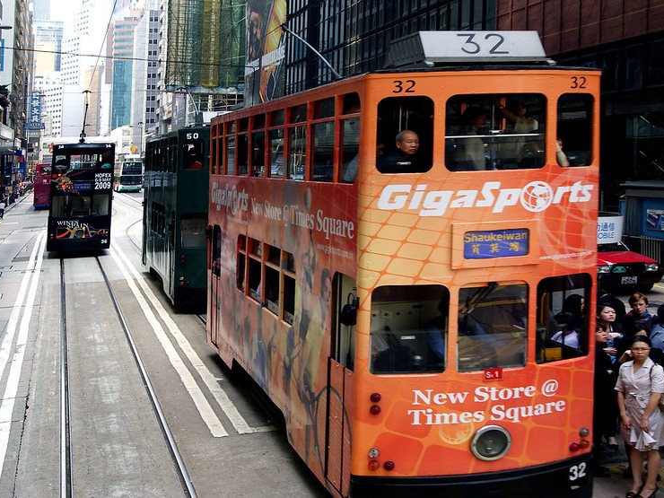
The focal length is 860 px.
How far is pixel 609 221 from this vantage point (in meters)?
20.9

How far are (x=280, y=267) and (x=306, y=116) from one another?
173 cm

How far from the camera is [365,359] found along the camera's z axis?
6.48m

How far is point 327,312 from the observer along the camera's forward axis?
7.32m

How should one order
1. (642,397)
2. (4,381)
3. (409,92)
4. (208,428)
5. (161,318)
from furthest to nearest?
1. (161,318)
2. (4,381)
3. (208,428)
4. (642,397)
5. (409,92)

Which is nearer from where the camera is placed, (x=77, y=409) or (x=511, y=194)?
(x=511, y=194)

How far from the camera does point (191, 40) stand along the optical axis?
70.6 metres

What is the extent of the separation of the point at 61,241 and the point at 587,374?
79.0ft

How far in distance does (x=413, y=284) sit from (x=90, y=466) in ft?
14.7

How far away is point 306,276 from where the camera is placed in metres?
7.94

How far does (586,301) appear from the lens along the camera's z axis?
6.93 m

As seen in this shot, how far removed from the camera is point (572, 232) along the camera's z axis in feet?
21.9

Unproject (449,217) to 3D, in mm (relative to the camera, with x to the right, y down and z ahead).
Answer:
(866, -232, 6364)

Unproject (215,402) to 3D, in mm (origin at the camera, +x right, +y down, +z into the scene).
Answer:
(-1530, 2021, 11306)

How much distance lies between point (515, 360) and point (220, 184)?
6645mm

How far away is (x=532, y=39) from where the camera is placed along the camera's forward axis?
7.00 meters

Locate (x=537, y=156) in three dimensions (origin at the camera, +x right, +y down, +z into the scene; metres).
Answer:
(1.56, -0.70, 6.54)

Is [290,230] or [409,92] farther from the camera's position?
[290,230]

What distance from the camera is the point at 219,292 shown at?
12.5m

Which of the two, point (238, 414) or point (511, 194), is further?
point (238, 414)

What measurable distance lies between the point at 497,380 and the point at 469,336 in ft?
1.32

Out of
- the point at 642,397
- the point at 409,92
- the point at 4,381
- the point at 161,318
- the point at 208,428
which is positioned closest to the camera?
the point at 409,92

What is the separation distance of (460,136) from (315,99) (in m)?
1.76
